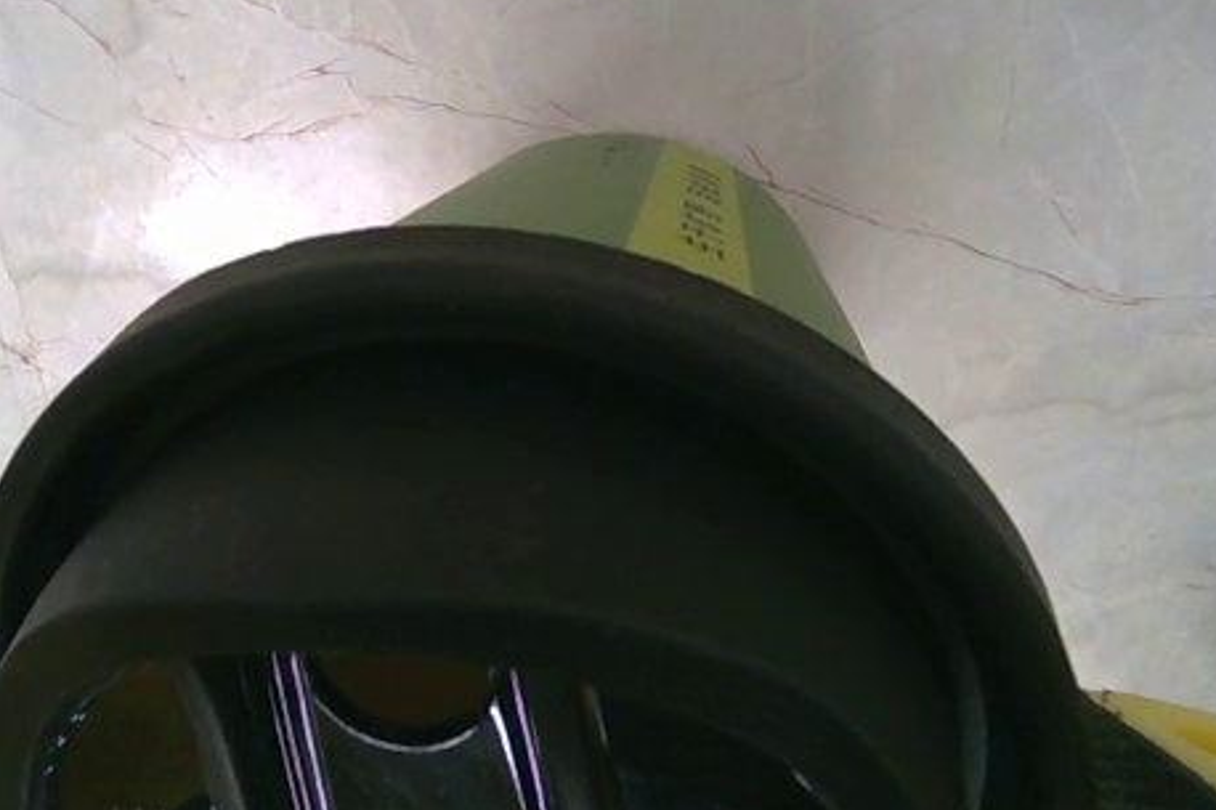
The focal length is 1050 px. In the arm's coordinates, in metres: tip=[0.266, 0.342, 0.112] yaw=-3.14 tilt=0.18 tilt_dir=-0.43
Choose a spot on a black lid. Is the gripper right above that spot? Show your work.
Black lid: pixel (508, 596)
Where the gripper would land: (511, 750)
Offset right in the image: about 0.004 m
Offset up in the image: about 0.033 m
Image right, in the arm's axes = (cos(yaw), sin(yaw)) = (cos(-3.14), sin(-3.14)) = (-1.000, -0.002)
Image up, in the arm's axes = (-sin(yaw), cos(yaw)) = (0.002, -1.000)
Move = offset right * image right + offset up * image up = 0.004 * (-1.000, -0.002) + 0.033 * (0.002, -1.000) = (-0.004, -0.033) m
New position = tip + move = (0.266, 0.342) + (-0.004, -0.033) = (0.262, 0.309) m
Distance to move = sqrt((-0.004)^2 + (-0.033)^2) = 0.033 m
Lined up (within 0.02 m)? 0.033 >= 0.02, so no
